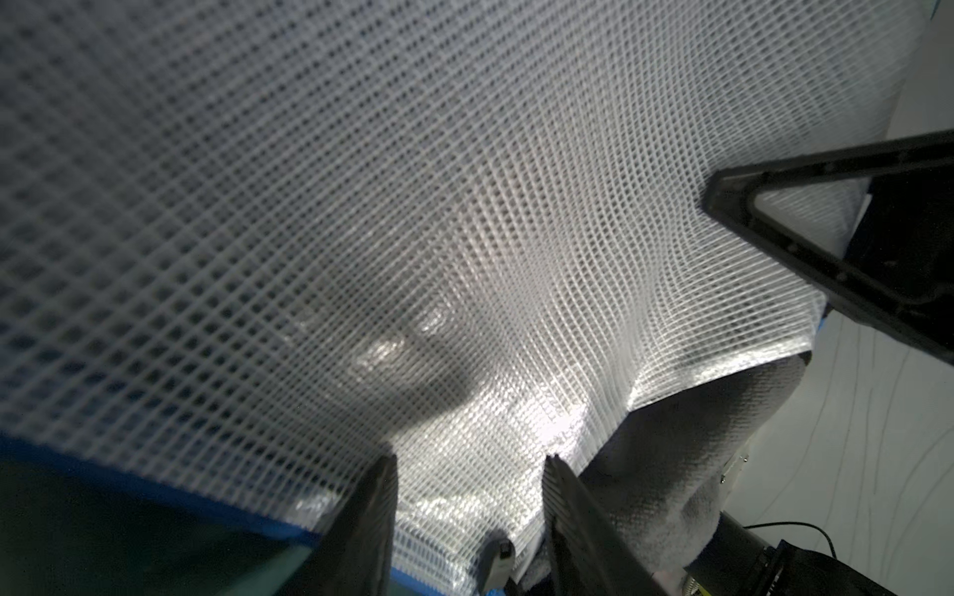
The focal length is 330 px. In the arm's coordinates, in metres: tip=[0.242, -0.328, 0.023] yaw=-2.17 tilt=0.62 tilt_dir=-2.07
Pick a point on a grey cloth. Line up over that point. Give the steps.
Grey cloth: at (651, 477)
Going straight down, the gripper lands at: (454, 454)
Offset right in the picture ~ 0.085 m
Offset up in the picture ~ -0.045 m
Picture right, in the arm's axes = (cos(yaw), sin(yaw)) = (cos(-2.17), sin(-2.17)) = (-0.564, -0.826)
Picture up, in the arm's axes = (-sin(yaw), cos(yaw)) = (0.826, -0.564)
Move = offset right * picture right + offset up * picture up = 0.085 * (-0.564, -0.826) + (-0.045) * (0.826, -0.564) = (-0.085, -0.045) m
Target = tip + move = (0.242, -0.328) + (-0.085, -0.045) = (0.157, -0.373) m
Distance to move = sqrt((-0.085)**2 + (-0.045)**2) = 0.096 m
Lined up before the move (within 0.02 m)? 0.096 >= 0.02, so no
